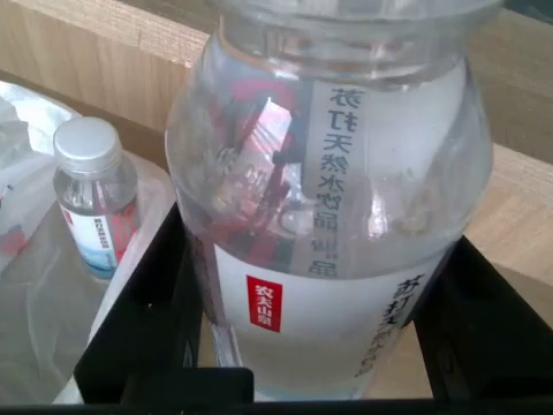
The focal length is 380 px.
Would cropping away the left half of this picture keep the bottle @ (96,180) in view?
Answer: no
If the image is split into two equal columns numbered 0 and 1 from the left, which holds the bottle @ (96,180), column 0 or column 1?
Answer: column 0
Could the gripper sweep through the whole left half of the photo and hit the white cap @ (88,149)?
Answer: yes
